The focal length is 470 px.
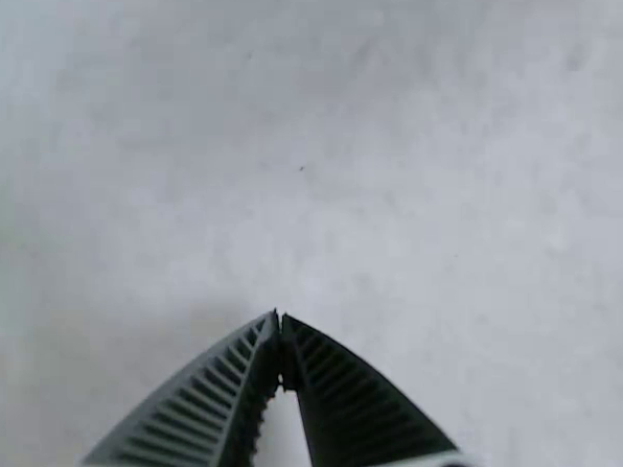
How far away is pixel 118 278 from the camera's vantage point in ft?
0.446

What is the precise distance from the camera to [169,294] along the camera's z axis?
135 millimetres

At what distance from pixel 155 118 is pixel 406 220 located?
79 millimetres

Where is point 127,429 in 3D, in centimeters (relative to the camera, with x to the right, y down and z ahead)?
(-3.4, 3.6, 8.7)

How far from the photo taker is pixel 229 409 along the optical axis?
9.3cm

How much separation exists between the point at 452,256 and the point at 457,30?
64 millimetres

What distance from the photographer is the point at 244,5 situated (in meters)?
0.141

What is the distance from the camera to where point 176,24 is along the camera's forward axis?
14.1cm

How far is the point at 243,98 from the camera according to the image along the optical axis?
13.8 centimetres

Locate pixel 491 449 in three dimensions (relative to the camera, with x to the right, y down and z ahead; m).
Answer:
(0.048, 0.058, 0.129)

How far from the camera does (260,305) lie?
13.4 cm

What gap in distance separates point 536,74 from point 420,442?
10.5 cm

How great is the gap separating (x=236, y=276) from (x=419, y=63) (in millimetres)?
80

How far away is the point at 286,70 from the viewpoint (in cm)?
13.8

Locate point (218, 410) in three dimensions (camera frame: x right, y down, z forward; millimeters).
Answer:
(-18, 34, 92)

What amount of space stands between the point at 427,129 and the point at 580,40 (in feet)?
0.164

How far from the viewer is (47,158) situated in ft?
0.457

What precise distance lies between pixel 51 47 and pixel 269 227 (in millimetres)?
87
